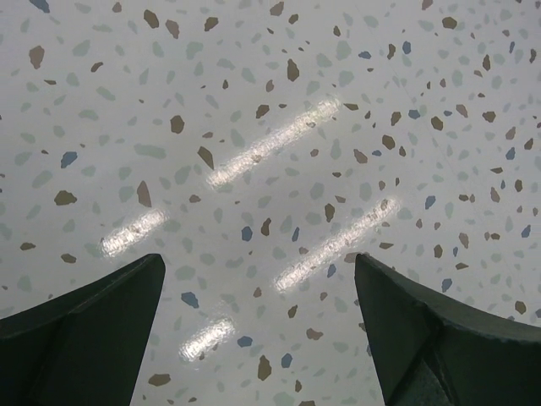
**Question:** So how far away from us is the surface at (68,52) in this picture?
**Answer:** 32.2 cm

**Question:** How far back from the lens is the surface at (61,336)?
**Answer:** 7.6 cm

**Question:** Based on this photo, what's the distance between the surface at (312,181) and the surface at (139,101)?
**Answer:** 20.0 cm

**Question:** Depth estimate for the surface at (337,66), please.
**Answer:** 37.8 cm

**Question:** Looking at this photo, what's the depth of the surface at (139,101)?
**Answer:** 33.5 cm

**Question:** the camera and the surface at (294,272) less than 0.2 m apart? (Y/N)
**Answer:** N

